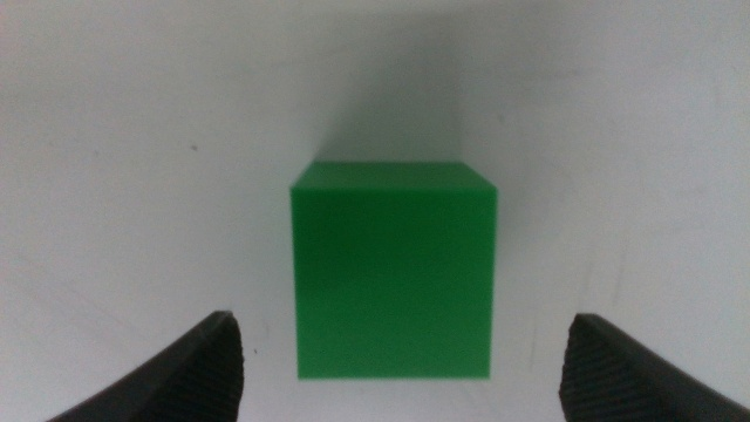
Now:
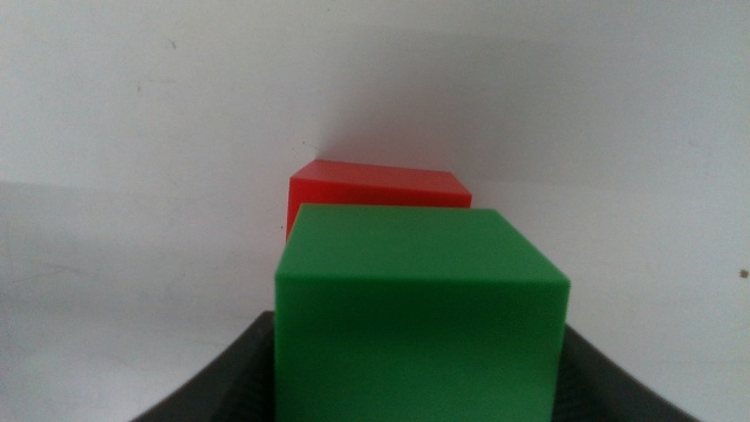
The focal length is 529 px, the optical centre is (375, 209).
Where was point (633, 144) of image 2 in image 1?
out of view
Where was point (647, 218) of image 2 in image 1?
out of view
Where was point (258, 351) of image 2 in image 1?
on the gripper
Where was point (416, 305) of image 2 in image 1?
moved
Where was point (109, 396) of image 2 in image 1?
out of view
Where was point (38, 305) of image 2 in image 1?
out of view
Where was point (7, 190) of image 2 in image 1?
out of view
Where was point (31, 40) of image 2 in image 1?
out of view
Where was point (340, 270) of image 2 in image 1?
moved
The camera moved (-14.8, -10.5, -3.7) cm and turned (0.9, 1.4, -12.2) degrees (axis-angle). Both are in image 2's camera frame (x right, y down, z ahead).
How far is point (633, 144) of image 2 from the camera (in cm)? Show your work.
Match in image 1: out of view, so can't triangulate
Depth ~ 18.5 cm
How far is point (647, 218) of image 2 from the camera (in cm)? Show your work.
Match in image 1: out of view, so can't triangulate
Depth ~ 19.0 cm
